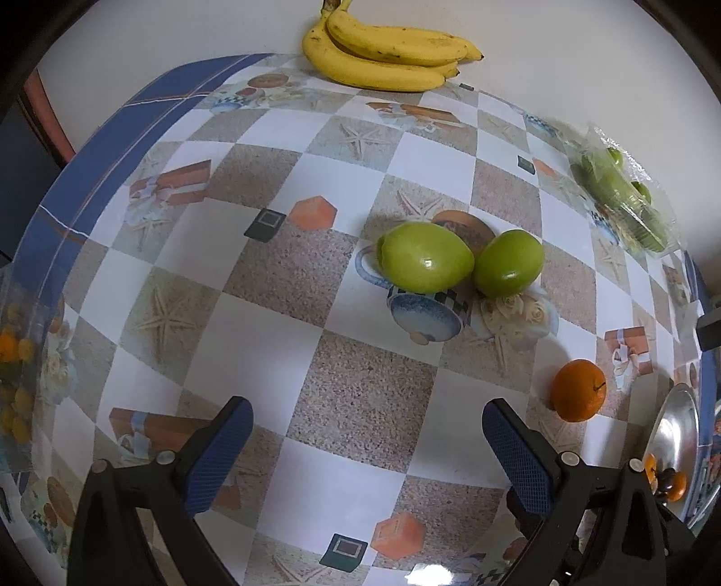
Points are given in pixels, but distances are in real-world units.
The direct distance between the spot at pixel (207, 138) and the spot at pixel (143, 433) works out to 244 mm.
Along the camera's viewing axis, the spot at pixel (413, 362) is 145 mm out.
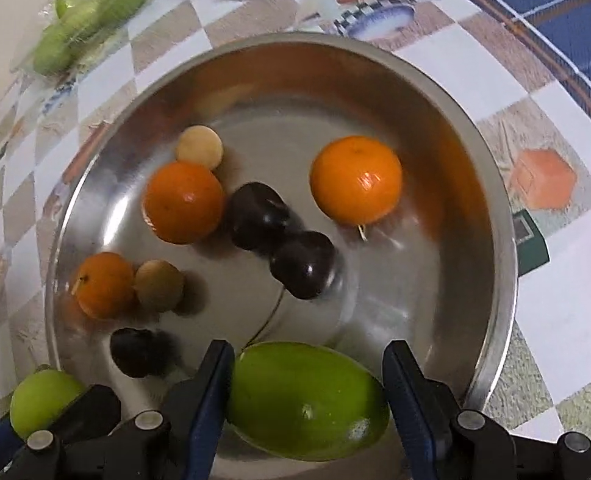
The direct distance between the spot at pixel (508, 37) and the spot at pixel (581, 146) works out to 72 mm.
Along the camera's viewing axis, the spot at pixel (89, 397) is 116 mm out.
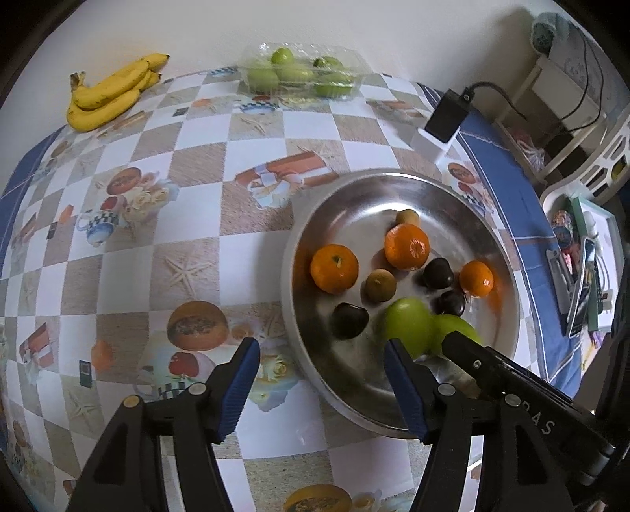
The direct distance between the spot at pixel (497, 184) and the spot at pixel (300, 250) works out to 349 mm.
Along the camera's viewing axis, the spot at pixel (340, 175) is 232 mm out.
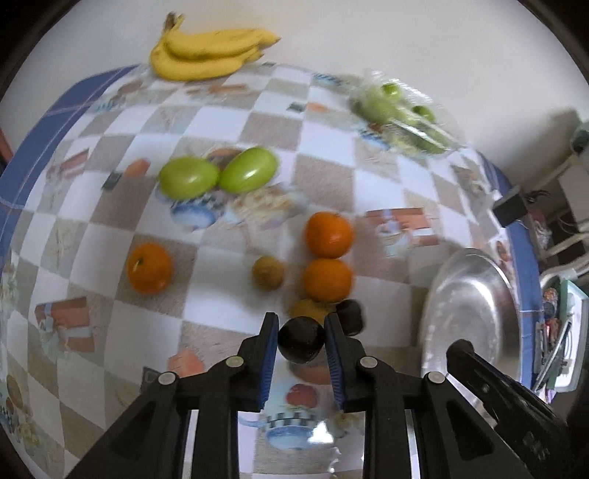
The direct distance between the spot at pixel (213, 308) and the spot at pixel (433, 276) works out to 218 mm.
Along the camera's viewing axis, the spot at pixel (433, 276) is 214 mm out.
